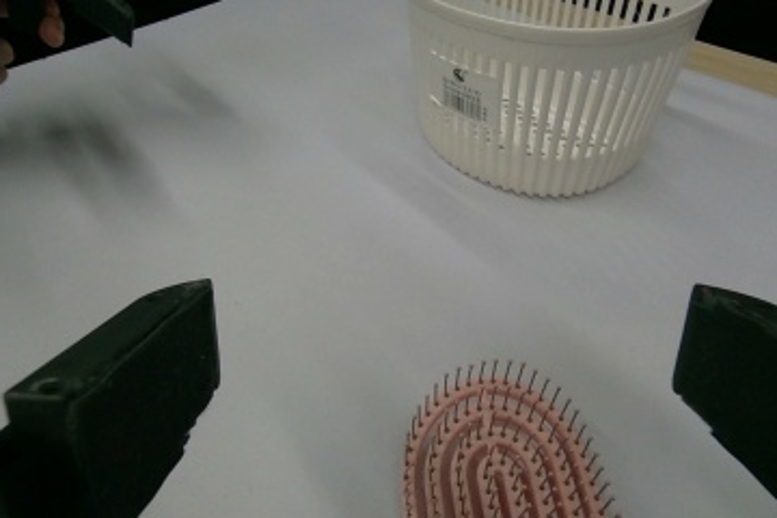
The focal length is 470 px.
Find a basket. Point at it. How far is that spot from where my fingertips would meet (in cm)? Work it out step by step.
Where the fingertips would meet: at (435, 286), depth ≈ 11.2 cm
Basket: at (557, 98), depth ≈ 22.4 cm
Forward = object depth - fingertip depth = 22.4 - 11.2 = 11.2 cm
Right of the fingertips ≈ 6.7 cm
Down from the fingertips ≈ -8.3 cm
Straight-line distance = √(forward² + right² + down²) = √(11.2² + 6.7² + (-8.3)²) = 15.5 cm
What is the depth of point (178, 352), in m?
0.073
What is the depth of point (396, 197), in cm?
28.8
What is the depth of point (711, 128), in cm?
30.8
